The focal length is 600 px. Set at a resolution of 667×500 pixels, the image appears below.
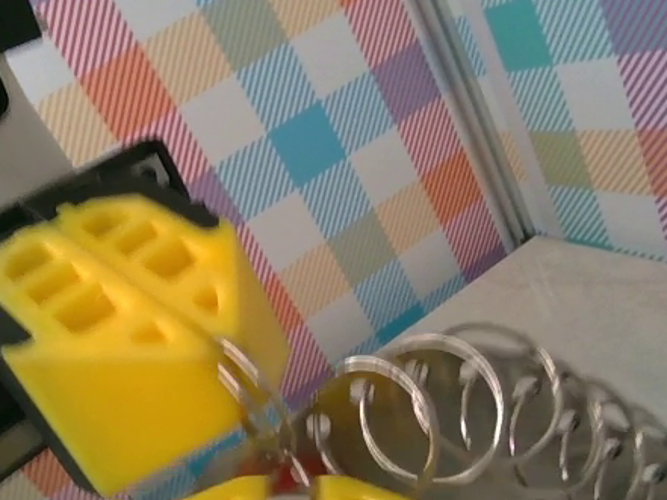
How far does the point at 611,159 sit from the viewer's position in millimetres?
758

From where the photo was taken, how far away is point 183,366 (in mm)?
92

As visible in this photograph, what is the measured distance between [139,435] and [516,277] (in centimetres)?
82.0

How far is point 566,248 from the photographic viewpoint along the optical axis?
0.872m

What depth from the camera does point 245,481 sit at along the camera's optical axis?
0.277ft

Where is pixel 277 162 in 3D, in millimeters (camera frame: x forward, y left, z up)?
(816, 77, 119)

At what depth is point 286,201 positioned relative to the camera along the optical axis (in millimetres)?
831

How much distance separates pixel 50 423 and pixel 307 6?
2.566 ft

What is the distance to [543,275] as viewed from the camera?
2.754 ft

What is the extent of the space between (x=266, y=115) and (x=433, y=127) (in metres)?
0.259

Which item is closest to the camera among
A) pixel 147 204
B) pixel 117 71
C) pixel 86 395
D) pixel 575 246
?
pixel 86 395

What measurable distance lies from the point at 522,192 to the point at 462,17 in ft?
0.916

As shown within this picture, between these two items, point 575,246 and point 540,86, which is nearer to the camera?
point 540,86

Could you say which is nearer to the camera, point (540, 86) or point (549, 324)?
point (549, 324)

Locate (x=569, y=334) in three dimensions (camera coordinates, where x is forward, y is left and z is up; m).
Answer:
(0.709, -0.273, -0.099)

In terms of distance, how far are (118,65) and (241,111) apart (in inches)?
6.37

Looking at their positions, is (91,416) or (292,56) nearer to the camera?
(91,416)

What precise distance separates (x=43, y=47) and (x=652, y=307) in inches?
29.82

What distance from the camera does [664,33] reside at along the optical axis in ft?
2.010

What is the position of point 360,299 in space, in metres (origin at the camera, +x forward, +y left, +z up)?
(0.908, -0.040, -0.077)

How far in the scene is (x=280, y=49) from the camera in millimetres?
793

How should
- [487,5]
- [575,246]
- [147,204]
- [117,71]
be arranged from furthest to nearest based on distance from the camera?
[575,246] > [487,5] > [117,71] > [147,204]

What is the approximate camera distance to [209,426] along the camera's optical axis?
0.097 meters
